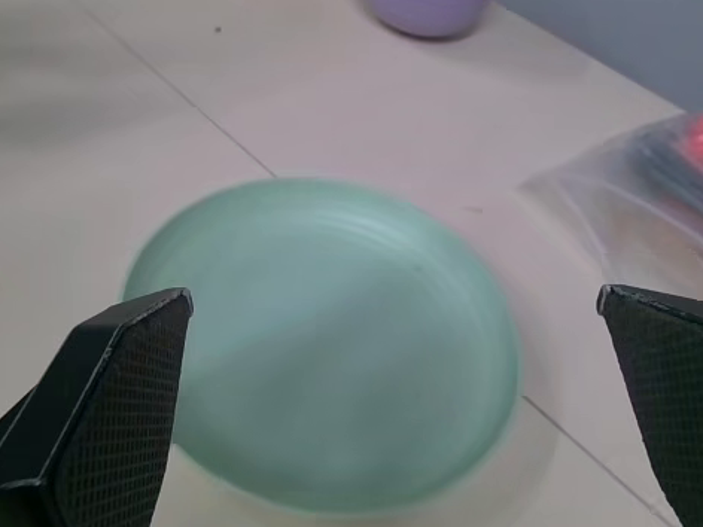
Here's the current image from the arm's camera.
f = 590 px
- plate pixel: column 323, row 344
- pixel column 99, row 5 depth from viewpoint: 46.8 centimeters
